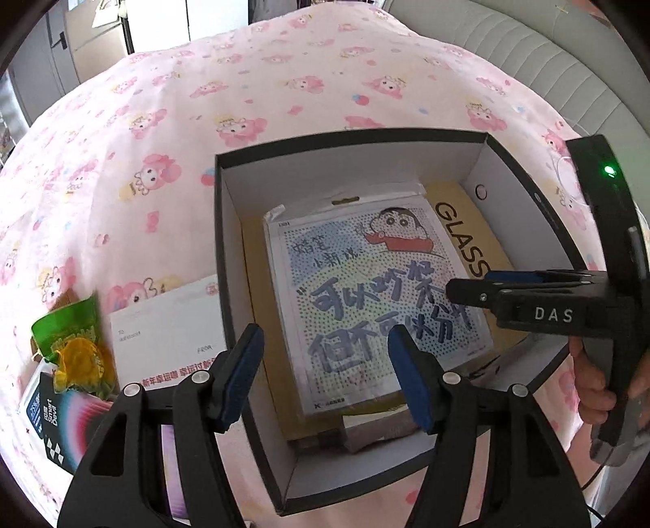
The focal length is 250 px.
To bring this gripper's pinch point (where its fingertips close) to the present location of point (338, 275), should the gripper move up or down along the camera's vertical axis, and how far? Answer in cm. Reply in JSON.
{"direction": "up", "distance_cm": 2.5}

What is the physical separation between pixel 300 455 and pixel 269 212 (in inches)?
8.63

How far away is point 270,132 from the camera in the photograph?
12.72 inches

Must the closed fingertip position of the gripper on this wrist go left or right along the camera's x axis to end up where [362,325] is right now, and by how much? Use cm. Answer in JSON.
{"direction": "right", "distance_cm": 2.9}

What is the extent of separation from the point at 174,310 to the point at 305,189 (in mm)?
166

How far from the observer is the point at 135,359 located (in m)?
0.167

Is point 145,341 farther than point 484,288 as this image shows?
Yes

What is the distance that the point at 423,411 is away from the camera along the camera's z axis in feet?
0.214

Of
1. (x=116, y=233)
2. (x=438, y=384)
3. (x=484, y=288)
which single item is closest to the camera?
(x=438, y=384)

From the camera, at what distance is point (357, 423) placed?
0.137 metres

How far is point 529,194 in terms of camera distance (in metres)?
0.191

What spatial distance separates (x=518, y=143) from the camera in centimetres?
29.4

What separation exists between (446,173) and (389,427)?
0.878 feet

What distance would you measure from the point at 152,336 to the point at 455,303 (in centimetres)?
25.5

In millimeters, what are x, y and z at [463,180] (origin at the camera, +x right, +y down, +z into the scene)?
(181, -109, 274)

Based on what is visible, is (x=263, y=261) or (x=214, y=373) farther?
(x=263, y=261)

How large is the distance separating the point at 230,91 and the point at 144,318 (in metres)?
0.435

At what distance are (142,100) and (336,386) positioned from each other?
0.641m

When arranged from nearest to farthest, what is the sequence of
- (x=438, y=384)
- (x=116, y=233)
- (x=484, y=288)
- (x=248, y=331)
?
(x=438, y=384), (x=248, y=331), (x=484, y=288), (x=116, y=233)

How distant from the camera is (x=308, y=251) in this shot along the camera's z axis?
21.1 cm

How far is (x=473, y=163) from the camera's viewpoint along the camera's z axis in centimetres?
25.2

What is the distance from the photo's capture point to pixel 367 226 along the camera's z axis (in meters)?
0.221

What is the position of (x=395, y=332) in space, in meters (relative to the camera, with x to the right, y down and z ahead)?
(0.032, 0.031, 0.105)

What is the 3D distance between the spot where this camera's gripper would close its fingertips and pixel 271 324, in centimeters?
6.9

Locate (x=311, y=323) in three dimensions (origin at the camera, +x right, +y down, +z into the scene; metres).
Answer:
(-0.009, 0.044, 0.185)

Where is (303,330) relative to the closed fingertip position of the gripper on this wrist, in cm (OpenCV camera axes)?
(-1.5, 1.5, 5.2)

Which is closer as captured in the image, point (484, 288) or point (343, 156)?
point (484, 288)
